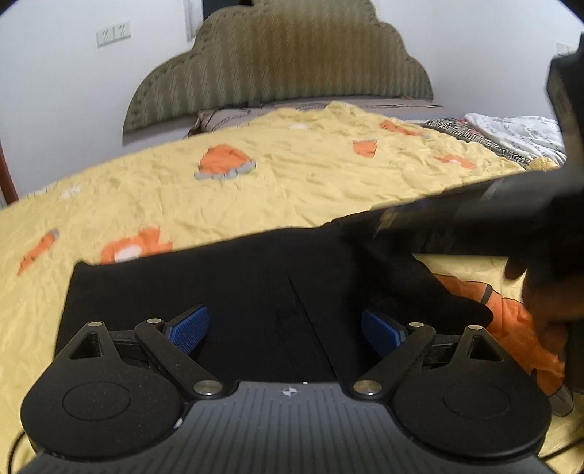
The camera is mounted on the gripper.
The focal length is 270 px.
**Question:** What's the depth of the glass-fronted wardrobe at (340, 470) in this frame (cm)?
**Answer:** not in view

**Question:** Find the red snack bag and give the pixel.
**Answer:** not in the image

**Question:** Where in the image can you see an olive padded headboard?
**Answer:** (277, 62)

**Question:** What's the z-distance of the surface at (430, 395) from the camera (cm)?
**Answer:** 5.3

**Question:** between the black pants at (237, 277) and the surface at (461, 124) which is further from camera
**Answer:** surface at (461, 124)

